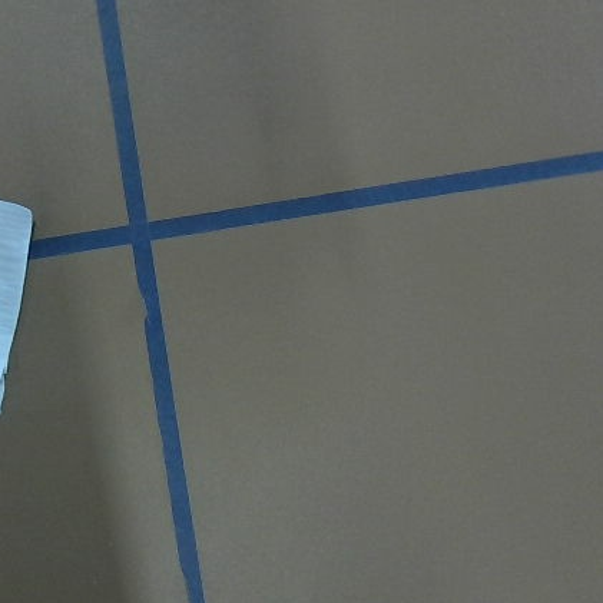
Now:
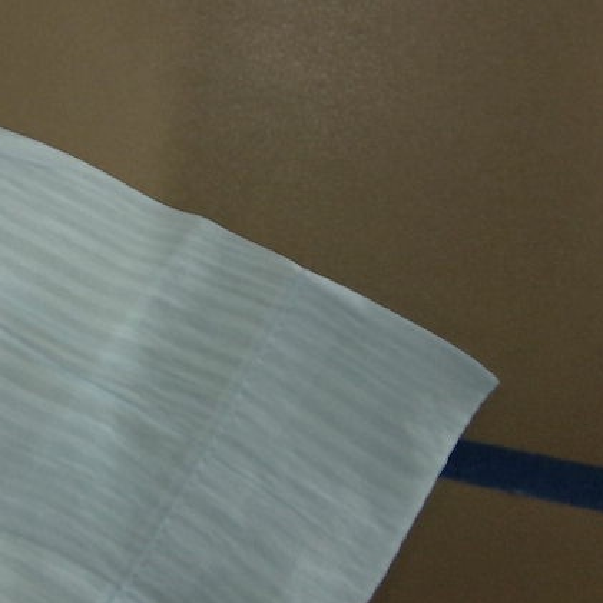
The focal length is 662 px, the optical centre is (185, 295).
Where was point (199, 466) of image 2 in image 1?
out of view
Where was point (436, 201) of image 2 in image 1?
out of view
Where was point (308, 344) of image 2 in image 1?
out of view
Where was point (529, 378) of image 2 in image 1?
[47, 205]
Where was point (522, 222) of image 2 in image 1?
[24, 141]
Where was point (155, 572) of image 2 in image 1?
out of view
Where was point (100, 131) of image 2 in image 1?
out of view
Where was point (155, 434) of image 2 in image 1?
out of view
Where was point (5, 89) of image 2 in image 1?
out of view
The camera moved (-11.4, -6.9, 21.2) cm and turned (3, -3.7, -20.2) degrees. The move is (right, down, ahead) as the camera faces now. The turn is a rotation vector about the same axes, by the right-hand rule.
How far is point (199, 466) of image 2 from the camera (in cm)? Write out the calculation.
Match in image 1: out of view, so can't triangulate
Estimated depth ≈ 16.1 cm
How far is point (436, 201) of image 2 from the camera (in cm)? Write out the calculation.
Match in image 1: out of view, so can't triangulate
Estimated depth ≈ 16.0 cm
